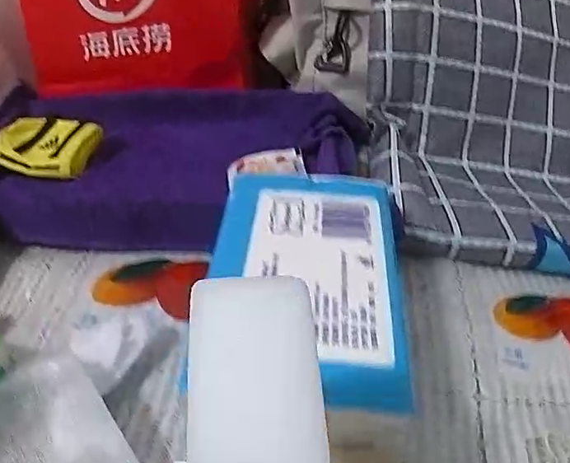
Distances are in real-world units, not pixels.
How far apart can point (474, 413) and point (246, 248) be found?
0.457ft

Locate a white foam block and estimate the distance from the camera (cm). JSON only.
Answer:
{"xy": [259, 434], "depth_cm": 9.0}

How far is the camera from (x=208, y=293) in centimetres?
11.4

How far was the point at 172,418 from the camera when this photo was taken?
228 mm

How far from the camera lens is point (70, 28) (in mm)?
461

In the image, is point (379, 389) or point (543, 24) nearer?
point (379, 389)

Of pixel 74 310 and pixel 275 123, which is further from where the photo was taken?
pixel 275 123

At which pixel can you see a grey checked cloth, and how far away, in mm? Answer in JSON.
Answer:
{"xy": [498, 105], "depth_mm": 405}

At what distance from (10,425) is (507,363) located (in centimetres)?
25.8

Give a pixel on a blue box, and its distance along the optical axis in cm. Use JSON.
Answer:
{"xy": [325, 286], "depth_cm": 21.9}

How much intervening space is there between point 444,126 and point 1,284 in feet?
1.192

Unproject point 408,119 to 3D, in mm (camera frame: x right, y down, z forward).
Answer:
(103, -97, 412)

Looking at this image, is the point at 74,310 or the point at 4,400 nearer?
the point at 4,400

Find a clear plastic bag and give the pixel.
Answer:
(37, 451)

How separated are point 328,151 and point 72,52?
0.295 meters

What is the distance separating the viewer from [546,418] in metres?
0.227

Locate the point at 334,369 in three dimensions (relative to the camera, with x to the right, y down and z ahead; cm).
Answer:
(1.8, 5.1, 18.3)

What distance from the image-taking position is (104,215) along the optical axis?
0.321m

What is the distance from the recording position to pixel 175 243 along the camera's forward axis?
32.8cm

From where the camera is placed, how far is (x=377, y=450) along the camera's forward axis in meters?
0.187

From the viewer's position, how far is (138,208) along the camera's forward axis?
1.045 ft
